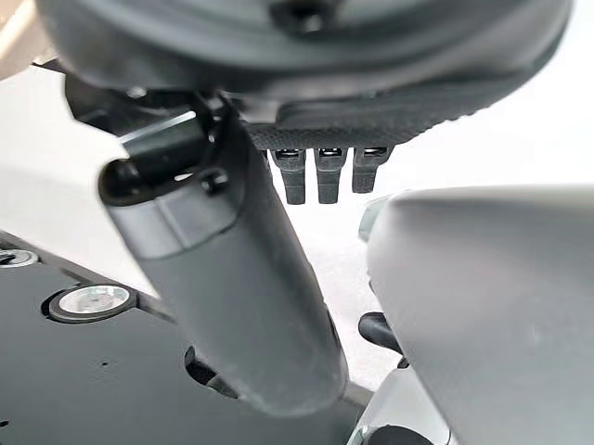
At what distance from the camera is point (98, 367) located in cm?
54.3

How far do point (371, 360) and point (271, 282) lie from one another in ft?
1.867

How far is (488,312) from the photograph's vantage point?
7.4cm

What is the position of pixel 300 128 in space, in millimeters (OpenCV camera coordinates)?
(2, -28, 78)

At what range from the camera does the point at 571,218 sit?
66 mm

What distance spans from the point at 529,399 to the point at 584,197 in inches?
2.01

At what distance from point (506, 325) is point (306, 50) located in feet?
0.257

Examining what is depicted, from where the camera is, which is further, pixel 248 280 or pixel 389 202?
pixel 389 202

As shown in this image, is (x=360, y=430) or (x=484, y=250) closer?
(x=484, y=250)

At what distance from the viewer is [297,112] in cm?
6.6

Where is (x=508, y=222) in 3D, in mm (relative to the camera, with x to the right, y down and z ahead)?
(60, -2, 78)

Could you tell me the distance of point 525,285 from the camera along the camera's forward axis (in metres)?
0.070

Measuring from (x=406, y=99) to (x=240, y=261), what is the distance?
0.165 ft

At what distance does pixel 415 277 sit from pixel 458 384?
33 mm

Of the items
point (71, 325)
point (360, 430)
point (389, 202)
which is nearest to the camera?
point (389, 202)

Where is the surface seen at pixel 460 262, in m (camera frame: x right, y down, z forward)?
(0.050, 0.010, 0.084)

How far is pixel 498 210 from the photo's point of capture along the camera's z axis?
8.2 centimetres

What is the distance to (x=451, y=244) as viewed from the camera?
0.088 metres

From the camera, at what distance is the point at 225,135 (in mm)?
59

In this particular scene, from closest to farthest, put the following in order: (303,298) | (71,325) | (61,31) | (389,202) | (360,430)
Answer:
(61,31)
(303,298)
(389,202)
(360,430)
(71,325)

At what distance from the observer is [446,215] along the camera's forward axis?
0.093 meters

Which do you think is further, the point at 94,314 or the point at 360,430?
the point at 94,314

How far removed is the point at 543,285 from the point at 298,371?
0.065 metres
